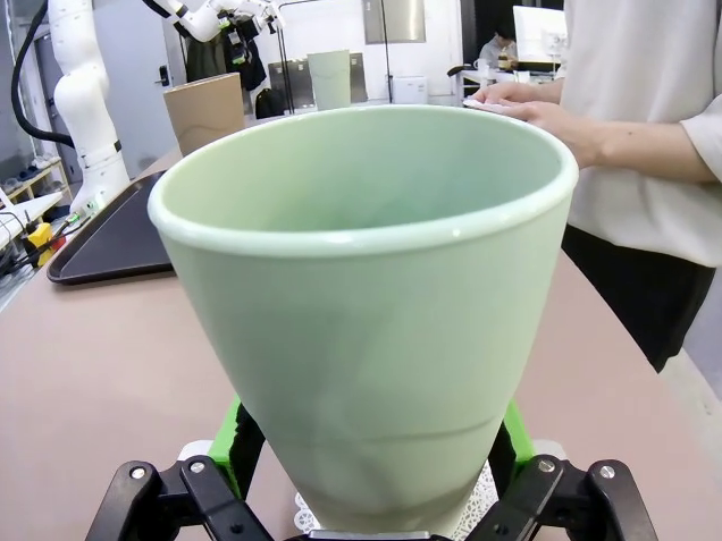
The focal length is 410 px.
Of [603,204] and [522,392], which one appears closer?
[522,392]

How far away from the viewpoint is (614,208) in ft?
1.386

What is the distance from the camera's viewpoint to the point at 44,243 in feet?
2.449

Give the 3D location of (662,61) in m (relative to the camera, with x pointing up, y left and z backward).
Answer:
(0.236, -0.335, -0.324)

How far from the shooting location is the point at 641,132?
34.3cm

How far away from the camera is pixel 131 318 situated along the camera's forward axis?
309 mm

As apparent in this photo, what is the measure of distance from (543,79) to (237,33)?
2591 millimetres

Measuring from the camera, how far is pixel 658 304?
0.446 meters

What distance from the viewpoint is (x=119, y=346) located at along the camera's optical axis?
0.279 metres

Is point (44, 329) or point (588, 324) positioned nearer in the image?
point (588, 324)

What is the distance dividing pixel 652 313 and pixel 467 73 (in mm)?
3120

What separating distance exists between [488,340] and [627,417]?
187 millimetres

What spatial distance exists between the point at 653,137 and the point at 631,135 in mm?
25

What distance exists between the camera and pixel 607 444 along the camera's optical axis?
0.566 ft

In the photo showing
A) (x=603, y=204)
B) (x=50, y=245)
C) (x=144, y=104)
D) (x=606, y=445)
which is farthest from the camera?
(x=144, y=104)

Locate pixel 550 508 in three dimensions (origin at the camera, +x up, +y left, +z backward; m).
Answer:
(-0.059, -0.047, -0.082)

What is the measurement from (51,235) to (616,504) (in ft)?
3.490

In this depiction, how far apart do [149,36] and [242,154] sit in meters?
4.305

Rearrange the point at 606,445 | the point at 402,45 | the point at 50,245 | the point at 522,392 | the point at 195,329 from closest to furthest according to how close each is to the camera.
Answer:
1. the point at 606,445
2. the point at 522,392
3. the point at 195,329
4. the point at 50,245
5. the point at 402,45

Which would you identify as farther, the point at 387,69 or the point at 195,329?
the point at 387,69

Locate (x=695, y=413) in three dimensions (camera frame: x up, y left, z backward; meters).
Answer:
(-0.499, -1.189, -1.039)

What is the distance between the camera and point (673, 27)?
29.3 cm

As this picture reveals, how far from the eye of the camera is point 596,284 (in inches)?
19.95
